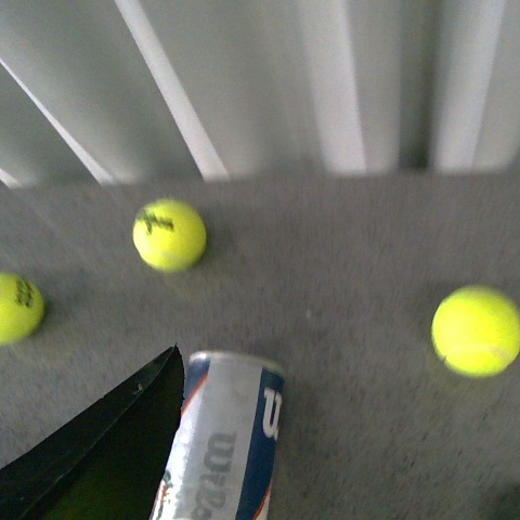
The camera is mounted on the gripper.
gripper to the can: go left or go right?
Left
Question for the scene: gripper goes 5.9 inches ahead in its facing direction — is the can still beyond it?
No
